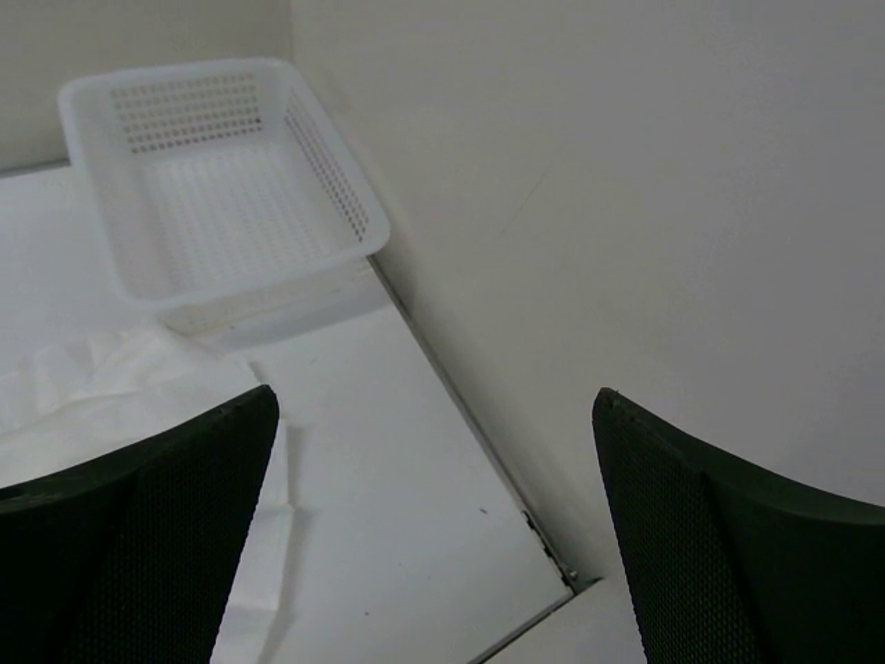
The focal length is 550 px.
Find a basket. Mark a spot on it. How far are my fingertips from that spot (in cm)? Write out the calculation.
Where the fingertips would meet: at (433, 398), depth ≈ 14.9 cm
Basket: at (226, 187), depth ≈ 67.5 cm
Ahead = object depth - fingertip depth = 67.5 - 14.9 = 52.6 cm
Right of the fingertips ≈ -28.0 cm
Down from the fingertips ≈ -19.5 cm
Total distance = √(ahead² + right² + down²) = √(52.6² + (-28.0)² + (-19.5)²) = 62.7 cm
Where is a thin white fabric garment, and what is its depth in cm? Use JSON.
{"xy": [103, 393], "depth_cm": 50.7}
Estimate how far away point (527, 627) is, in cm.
47.4
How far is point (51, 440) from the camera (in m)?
0.447
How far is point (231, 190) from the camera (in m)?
0.674
